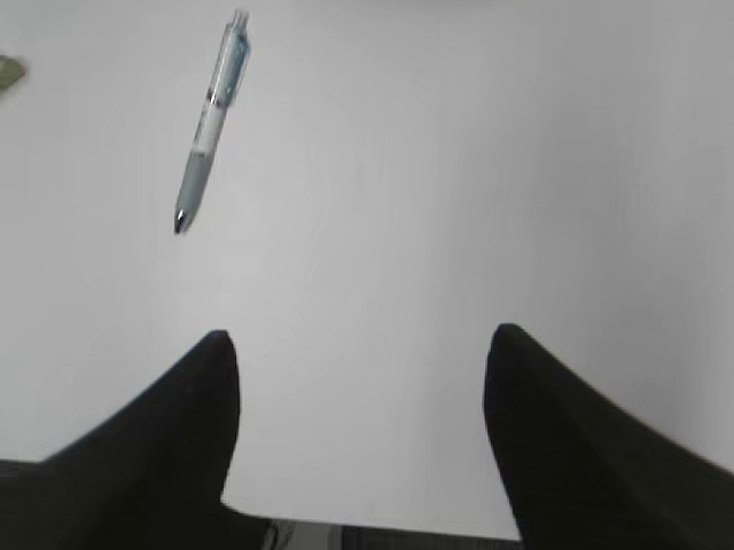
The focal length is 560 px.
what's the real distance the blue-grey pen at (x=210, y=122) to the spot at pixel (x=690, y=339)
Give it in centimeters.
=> That's roughly 33.1 centimetres.
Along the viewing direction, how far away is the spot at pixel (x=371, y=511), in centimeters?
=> 37.9 centimetres, roughly.
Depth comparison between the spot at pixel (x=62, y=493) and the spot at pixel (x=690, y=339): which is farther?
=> The spot at pixel (x=690, y=339) is farther.
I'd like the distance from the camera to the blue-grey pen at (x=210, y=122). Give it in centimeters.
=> It's 34.6 centimetres away.
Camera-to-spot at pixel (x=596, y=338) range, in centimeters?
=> Its depth is about 36.2 centimetres.
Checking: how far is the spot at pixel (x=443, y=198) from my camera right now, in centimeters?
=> Close to 35.6 centimetres.
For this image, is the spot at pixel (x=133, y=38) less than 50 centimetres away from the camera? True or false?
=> true
